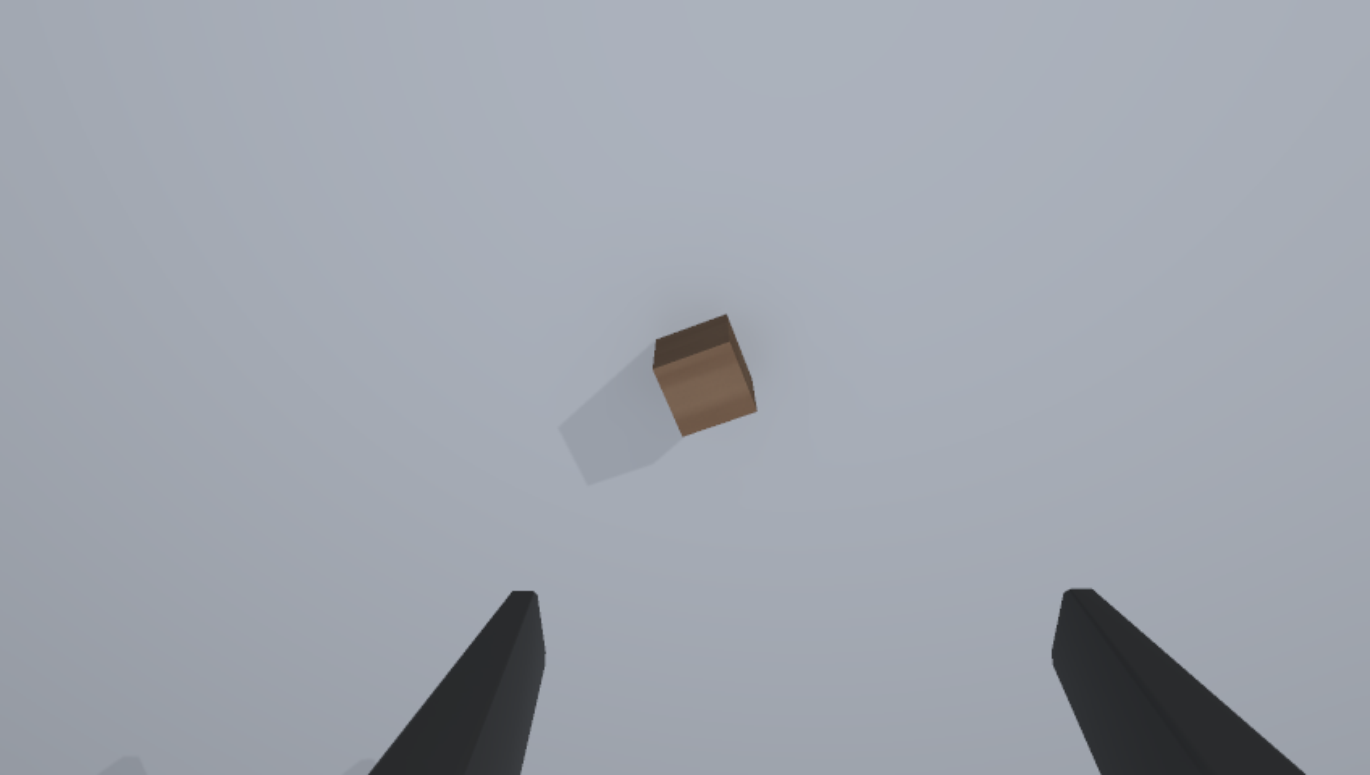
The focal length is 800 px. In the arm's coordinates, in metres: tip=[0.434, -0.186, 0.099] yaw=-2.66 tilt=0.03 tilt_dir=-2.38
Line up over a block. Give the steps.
Block: pixel (703, 375)
Going straight down, the gripper lands at: (748, 341)
Offset right in the picture ≈ -0.014 m
Offset up in the picture ≈ -0.001 m
Picture right, in the arm's axes = (cos(yaw), sin(yaw)) = (cos(-2.66), sin(-2.66)) = (-0.886, -0.463)
Picture up, in the arm's axes = (-sin(yaw), cos(yaw)) = (0.463, -0.886)
Move = offset right · picture right + offset up · picture up = -0.014 · (-0.886, -0.463) + (-0.001) · (0.463, -0.886) = (0.012, 0.007) m
Goal = tip + move = (0.434, -0.186) + (0.012, 0.007) = (0.446, -0.179) m
Length of the move = √(0.012² + 0.007²) = 0.014 m
Lined up already (within 0.02 m)? 0.014 < 0.02, so yes
